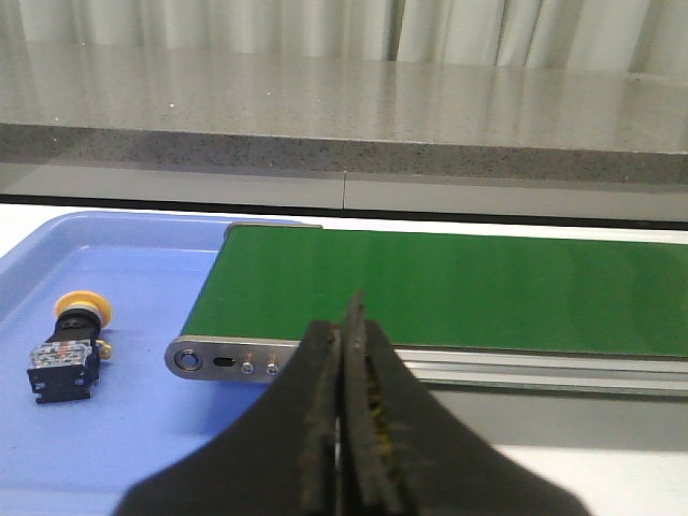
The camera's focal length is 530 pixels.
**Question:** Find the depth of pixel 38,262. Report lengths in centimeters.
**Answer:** 46.3cm

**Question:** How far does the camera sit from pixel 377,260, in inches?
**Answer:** 15.5in

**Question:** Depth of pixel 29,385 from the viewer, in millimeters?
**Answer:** 351mm

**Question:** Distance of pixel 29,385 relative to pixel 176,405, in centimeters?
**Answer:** 10.2cm

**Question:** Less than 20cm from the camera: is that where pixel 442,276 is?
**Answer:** no

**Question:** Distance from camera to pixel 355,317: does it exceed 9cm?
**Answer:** yes

